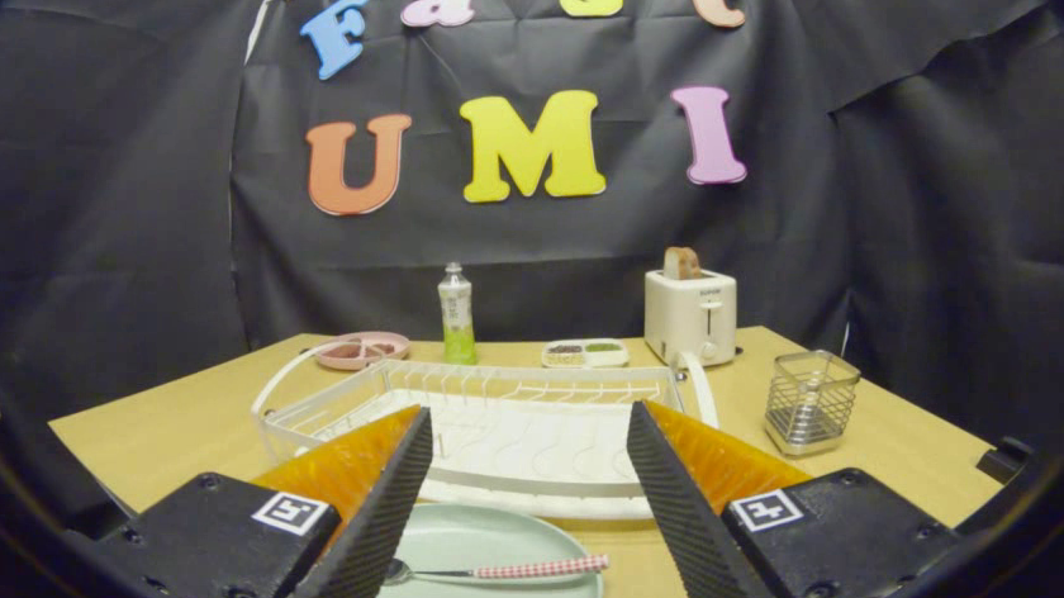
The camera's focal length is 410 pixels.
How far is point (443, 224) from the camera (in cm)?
101.9
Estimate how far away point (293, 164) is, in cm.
99.3
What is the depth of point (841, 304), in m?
0.884
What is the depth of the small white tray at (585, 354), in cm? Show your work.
Physical size ≈ 16.0 cm
Edge pixels: (542, 353), (627, 353)
Size in the image = 627 − 542 = 85 px
Depth = focal length × physical size ÷ size in the image = 410 × 16.0 ÷ 85 = 77.2 cm
